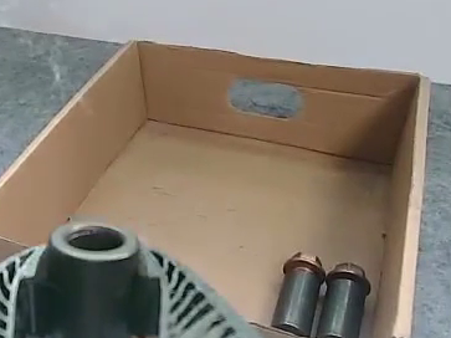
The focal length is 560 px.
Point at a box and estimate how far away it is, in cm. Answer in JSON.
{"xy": [224, 187], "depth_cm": 35.4}
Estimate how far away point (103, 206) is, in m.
0.342
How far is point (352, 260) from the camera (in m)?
0.301
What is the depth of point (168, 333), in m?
0.098
